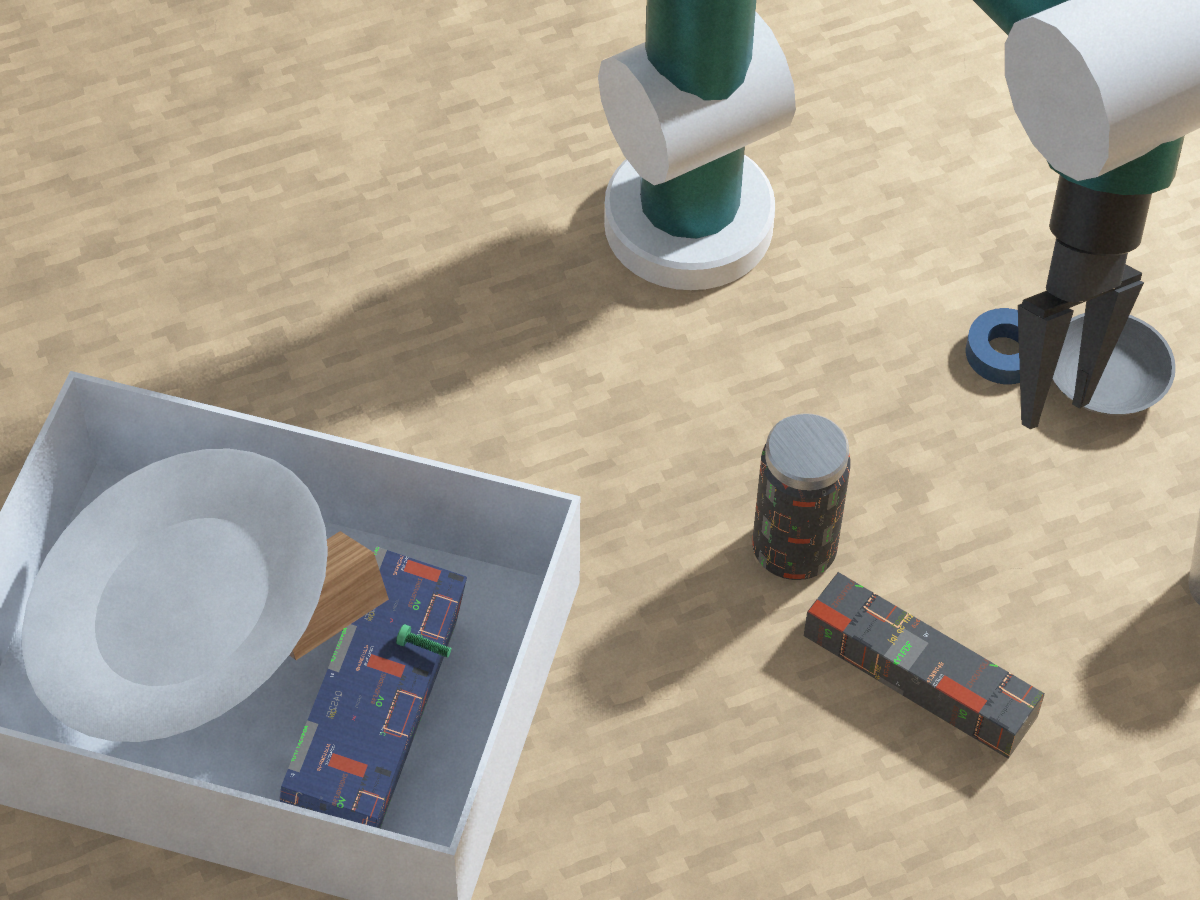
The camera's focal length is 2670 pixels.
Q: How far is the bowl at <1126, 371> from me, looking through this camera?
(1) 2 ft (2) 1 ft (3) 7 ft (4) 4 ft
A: 3
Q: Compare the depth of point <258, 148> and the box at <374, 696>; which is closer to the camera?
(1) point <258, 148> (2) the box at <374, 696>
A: 2
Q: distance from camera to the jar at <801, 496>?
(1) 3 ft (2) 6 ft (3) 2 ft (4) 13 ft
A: 2
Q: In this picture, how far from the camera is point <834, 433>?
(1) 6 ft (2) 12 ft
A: 1
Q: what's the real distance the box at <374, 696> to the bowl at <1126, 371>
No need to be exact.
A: 2 ft
